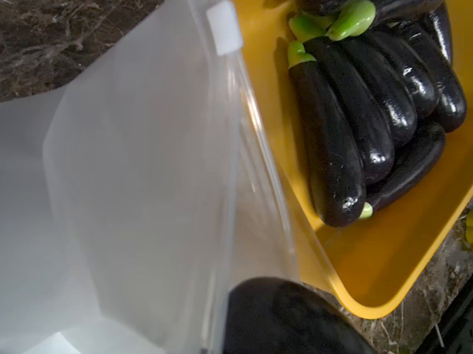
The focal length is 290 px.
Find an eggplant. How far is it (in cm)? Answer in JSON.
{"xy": [333, 158], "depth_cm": 24.2}
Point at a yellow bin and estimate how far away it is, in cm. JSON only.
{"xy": [365, 261], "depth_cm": 25.7}
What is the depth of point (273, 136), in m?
0.261
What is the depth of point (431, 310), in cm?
36.7
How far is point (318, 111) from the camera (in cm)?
24.7
